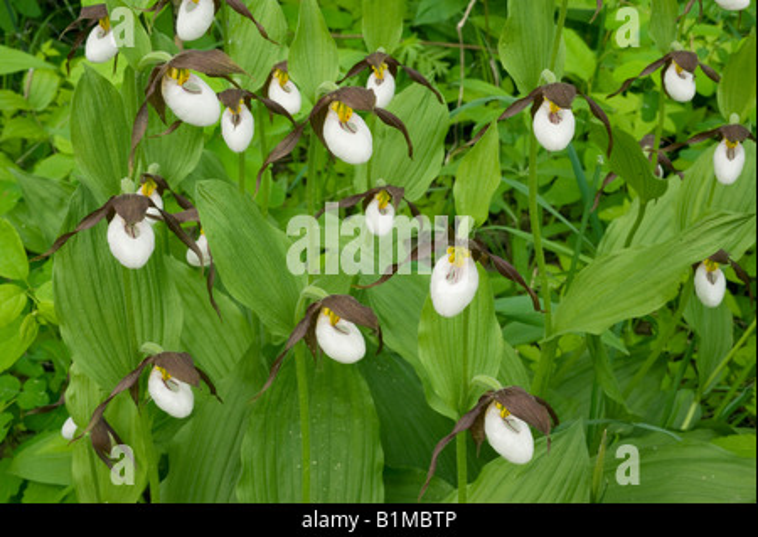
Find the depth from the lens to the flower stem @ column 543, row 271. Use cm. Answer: 57.1 cm
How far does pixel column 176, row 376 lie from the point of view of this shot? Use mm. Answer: 497 mm
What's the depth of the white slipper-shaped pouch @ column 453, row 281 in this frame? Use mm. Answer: 475 mm
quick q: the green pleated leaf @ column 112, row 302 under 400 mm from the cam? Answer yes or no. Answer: no
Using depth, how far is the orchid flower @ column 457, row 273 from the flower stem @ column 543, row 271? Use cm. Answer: 10.4 cm
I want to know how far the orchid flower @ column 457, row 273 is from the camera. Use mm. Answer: 477 mm
